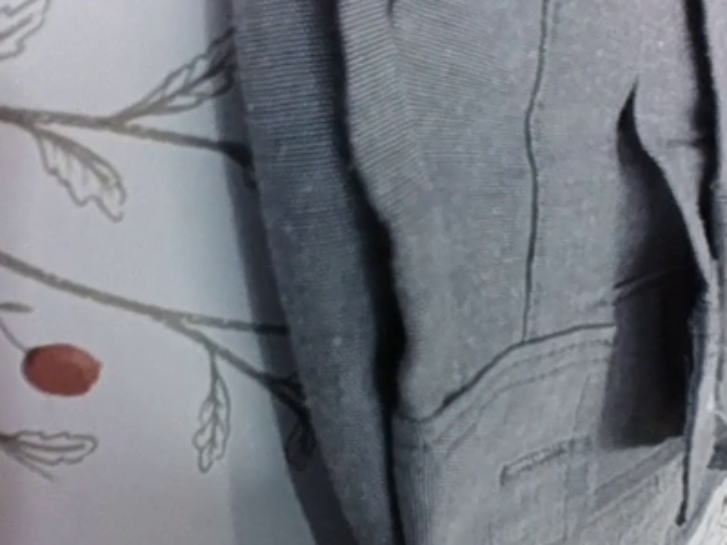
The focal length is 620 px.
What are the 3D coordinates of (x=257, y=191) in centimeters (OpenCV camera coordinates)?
(-1.2, -0.9, 6.8)

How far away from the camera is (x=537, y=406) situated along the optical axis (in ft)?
0.334

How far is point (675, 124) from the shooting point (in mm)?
114

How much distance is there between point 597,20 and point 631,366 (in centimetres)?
7.1

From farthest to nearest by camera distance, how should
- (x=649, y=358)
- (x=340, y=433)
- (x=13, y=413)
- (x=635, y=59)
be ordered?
1. (x=649, y=358)
2. (x=635, y=59)
3. (x=340, y=433)
4. (x=13, y=413)

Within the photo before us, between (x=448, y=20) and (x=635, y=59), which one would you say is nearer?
(x=448, y=20)

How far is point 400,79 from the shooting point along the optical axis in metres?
0.069

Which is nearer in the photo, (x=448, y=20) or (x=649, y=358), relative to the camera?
(x=448, y=20)

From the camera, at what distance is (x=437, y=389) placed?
8.2cm

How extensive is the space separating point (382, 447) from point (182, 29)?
56 mm

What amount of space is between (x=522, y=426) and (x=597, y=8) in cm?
7.1

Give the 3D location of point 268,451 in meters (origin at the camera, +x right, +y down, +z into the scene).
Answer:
(-0.012, 0.023, 0.076)

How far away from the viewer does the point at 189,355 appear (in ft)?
0.218

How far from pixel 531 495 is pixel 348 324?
61 millimetres

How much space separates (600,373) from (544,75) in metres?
0.060

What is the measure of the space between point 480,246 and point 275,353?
3.2cm

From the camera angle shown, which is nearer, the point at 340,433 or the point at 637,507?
the point at 340,433

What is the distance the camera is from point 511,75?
0.269 feet

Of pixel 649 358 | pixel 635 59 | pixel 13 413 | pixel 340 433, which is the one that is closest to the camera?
pixel 13 413

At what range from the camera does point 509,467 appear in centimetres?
10.1

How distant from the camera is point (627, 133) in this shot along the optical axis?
0.102 meters

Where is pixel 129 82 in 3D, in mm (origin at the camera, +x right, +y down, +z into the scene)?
(-23, -18, 56)

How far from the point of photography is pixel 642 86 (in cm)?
10.3
